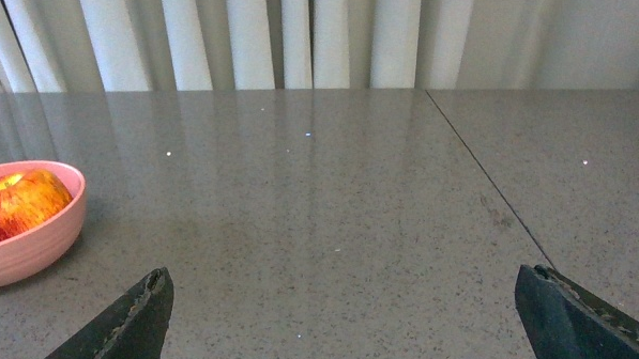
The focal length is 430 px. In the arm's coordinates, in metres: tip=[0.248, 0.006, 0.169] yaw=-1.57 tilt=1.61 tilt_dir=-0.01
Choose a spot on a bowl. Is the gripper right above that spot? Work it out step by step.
Bowl: pixel (18, 252)
Going straight down, the gripper lands: below the image
Gap right in the image: about -0.202 m
Gap up in the image: about 0.155 m
Image right, in the arm's axes = (cos(yaw), sin(yaw)) = (cos(-1.57), sin(-1.57)) = (0.001, -1.000)
Image up, in the arm's axes = (-sin(yaw), cos(yaw)) = (1.000, 0.001)
Move = gap right * image right + gap up * image up = -0.202 * (0.001, -1.000) + 0.155 * (1.000, 0.001) = (0.155, 0.202) m
Goal = tip + move = (0.248, 0.006) + (0.155, 0.202) = (0.403, 0.208) m
Distance to move = sqrt(0.155^2 + 0.202^2) = 0.255 m
Lined up (within 0.02 m)? 0.255 >= 0.02, so no
